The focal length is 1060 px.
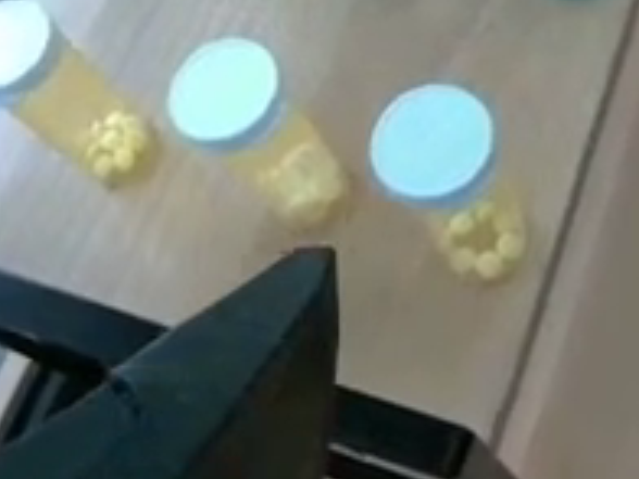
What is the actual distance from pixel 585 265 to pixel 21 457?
1.205ft

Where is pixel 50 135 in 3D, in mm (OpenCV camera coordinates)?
(-71, -29, 295)

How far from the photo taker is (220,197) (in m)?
0.306

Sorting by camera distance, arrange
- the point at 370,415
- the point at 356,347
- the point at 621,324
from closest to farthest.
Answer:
1. the point at 370,415
2. the point at 356,347
3. the point at 621,324

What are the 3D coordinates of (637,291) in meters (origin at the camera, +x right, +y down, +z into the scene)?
(0.124, 0.021, 0.404)

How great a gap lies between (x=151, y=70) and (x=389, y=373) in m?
0.125

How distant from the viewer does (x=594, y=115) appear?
27.6 cm

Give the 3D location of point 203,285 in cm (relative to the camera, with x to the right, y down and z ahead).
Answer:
(-3.0, 1.2, 29.7)

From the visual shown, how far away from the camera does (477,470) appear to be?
23.4 centimetres

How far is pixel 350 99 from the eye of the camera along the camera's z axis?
0.994 ft

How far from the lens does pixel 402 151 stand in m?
0.221

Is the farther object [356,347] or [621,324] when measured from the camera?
[621,324]

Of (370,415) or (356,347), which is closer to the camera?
(370,415)

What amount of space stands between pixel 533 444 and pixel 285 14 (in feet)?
0.618

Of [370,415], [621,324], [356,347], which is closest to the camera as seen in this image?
[370,415]

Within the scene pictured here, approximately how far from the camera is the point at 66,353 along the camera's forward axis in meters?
0.276

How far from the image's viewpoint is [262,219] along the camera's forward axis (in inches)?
11.75

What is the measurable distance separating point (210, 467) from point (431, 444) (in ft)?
0.536

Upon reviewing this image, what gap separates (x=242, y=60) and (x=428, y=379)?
0.091 meters

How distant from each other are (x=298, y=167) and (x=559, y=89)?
75 millimetres

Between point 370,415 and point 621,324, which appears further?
point 621,324

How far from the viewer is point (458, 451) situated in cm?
22.4

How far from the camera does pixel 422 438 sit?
0.742 feet
